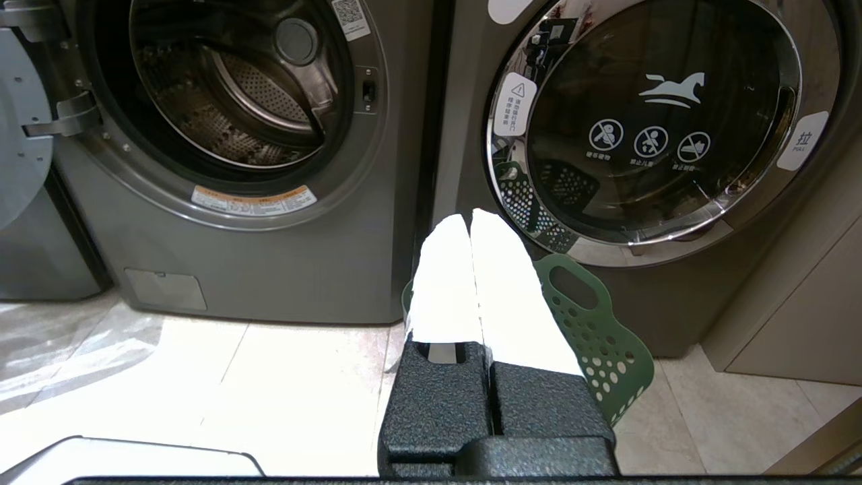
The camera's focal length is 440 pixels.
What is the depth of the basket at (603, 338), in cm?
73.0
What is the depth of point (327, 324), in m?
1.079
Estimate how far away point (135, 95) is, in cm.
80.8
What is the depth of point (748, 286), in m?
0.965
